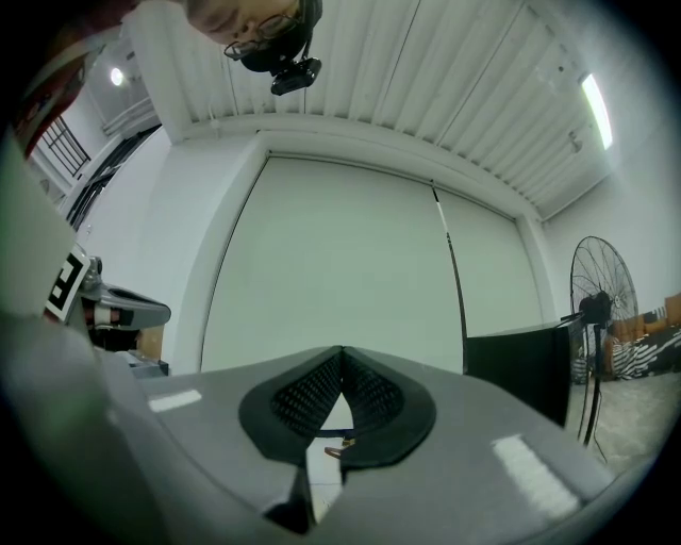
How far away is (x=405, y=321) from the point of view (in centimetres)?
98.0

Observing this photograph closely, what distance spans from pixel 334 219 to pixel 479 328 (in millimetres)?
1472

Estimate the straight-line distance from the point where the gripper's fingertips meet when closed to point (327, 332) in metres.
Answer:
0.839

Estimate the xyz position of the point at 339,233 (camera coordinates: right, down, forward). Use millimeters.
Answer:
(-18, -241, 1071)

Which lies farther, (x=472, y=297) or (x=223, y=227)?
(x=472, y=297)

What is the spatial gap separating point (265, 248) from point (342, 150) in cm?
113.5

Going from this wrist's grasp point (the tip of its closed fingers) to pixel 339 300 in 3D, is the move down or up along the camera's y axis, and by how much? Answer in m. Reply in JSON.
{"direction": "down", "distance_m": 0.135}

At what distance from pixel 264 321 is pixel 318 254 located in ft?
1.689

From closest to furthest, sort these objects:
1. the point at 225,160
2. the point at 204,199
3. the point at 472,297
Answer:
the point at 204,199, the point at 225,160, the point at 472,297

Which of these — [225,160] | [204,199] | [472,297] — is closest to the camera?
[204,199]

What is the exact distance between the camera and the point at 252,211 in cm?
101.0

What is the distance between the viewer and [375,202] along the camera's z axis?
1.203 meters

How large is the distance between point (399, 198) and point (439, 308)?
3.088 ft

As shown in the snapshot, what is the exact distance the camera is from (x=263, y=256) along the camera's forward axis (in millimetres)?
939

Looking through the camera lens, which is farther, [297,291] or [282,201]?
[282,201]

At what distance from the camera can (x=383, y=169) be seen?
4.394ft

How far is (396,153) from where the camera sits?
50.70 inches

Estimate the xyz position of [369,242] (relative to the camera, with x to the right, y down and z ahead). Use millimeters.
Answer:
(188, -187, 1093)

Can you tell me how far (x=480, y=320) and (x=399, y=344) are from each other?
828 millimetres

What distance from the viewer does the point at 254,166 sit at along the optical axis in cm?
113.3

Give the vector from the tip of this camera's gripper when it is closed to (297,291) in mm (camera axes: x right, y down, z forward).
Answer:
(-258, 76, 812)

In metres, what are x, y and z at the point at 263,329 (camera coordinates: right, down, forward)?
(-0.446, 0.340, 0.822)

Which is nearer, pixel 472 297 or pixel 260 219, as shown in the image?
pixel 260 219

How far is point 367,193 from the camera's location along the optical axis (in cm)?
122.0

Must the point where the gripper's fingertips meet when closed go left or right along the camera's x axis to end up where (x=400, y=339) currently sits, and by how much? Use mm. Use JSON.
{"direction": "right", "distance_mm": 375}

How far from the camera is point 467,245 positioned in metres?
1.280

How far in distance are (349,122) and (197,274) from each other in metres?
1.670
